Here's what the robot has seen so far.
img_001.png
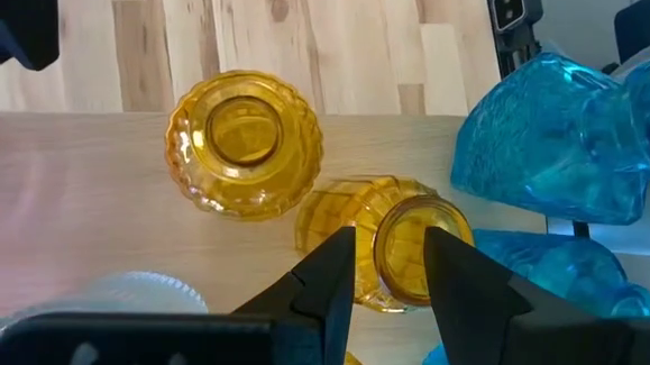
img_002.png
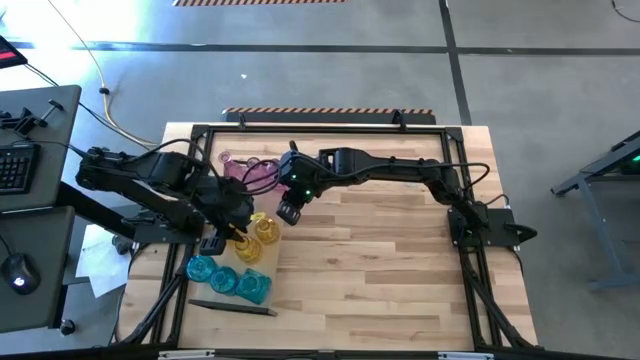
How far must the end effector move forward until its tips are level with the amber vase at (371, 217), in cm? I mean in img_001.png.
Looks like 0.9 centimetres.
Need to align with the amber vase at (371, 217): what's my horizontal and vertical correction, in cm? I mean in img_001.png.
0.7 centimetres left and 0.4 centimetres up to line up with the amber vase at (371, 217).
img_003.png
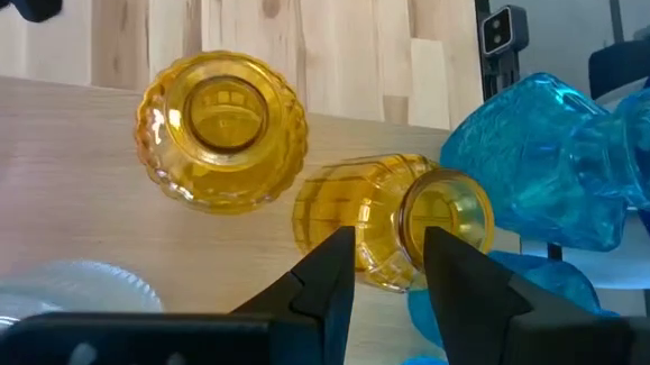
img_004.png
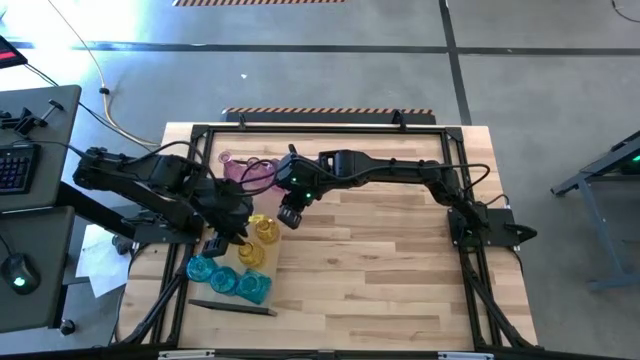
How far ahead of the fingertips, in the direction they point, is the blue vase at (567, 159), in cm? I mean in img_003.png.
Roughly 4.8 centimetres ahead of the tips.
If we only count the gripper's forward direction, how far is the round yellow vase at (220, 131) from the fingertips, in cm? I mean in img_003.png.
1.2 centimetres forward.
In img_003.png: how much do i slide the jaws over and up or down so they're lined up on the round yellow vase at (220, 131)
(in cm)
Go 5.3 centimetres left and 3.1 centimetres up.
